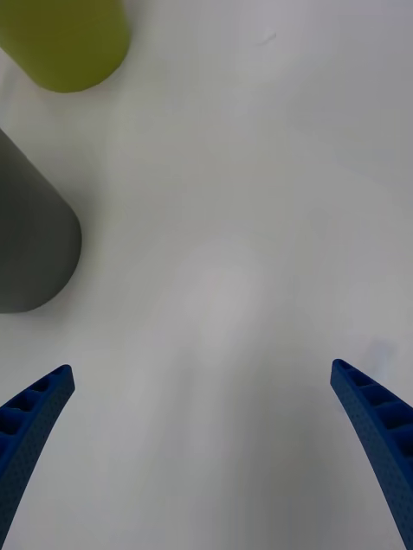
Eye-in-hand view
The distance between the lens and the surface at 327,463 is 318 mm.
The difference in camera distance, the surface at 240,21 minus the surface at 123,345, is 77 mm.
From the lens, the surface at 316,91 is about 407 mm away.
The Euclidean distance from the surface at 240,21 to the surface at 123,345 measures 437 mm.
